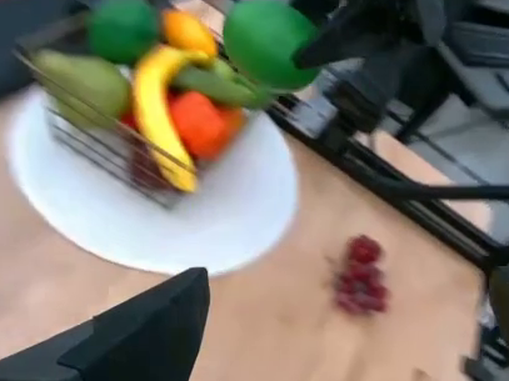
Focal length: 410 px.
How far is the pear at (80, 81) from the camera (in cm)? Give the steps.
Real span: about 7.5 cm
Endpoints: (74, 125), (84, 56)
Span in the image = sqrt((84 - 74)^2 + (125 - 56)^2) = 70 px
Depth = focal length * real span / span in the image = 410 * 7.5 / 70 = 43.9 cm
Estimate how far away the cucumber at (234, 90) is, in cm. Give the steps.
Real span: about 13.6 cm
Endpoints: (175, 78), (272, 98)
Span in the image = sqrt((272 - 175)^2 + (98 - 78)^2) = 99 px
Depth = focal length * real span / span in the image = 410 * 13.6 / 99 = 56.3 cm
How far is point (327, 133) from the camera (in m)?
0.685
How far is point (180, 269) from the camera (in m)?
0.476
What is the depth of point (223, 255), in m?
0.510
